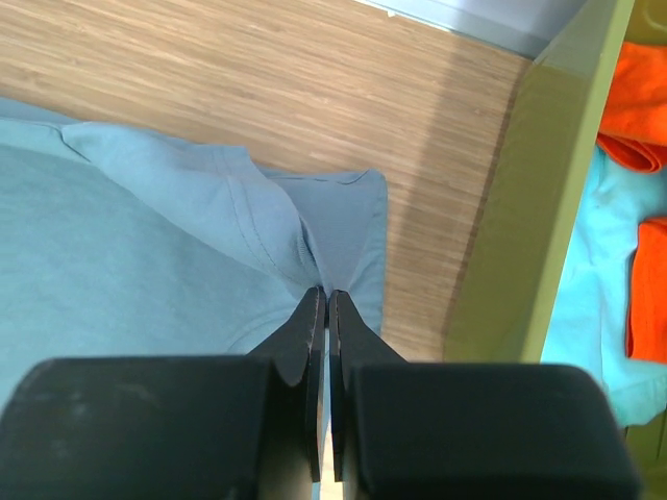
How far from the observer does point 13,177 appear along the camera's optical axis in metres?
0.335

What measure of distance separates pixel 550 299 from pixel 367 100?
246 millimetres

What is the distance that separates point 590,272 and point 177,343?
0.344 meters

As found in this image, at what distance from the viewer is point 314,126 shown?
36.3 centimetres

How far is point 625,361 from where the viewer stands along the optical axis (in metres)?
0.331

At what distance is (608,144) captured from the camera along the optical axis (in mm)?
328

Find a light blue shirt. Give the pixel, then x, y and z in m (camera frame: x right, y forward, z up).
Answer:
(584, 282), at (0.203, 0.330, -0.027)

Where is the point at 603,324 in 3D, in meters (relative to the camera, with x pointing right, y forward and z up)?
(0.222, 0.333, -0.062)

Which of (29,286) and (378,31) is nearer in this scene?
(29,286)

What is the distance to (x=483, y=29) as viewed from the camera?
15.90 inches

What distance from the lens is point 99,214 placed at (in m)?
0.339

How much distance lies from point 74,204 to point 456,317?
331 millimetres

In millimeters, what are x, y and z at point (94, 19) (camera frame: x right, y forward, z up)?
(-210, 353, 201)

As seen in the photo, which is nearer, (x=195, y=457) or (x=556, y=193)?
(x=195, y=457)

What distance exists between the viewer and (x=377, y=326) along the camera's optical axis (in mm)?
351

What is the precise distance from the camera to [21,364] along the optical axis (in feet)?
1.064

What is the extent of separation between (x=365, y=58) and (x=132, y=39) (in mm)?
206

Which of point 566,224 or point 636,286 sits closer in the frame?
point 566,224
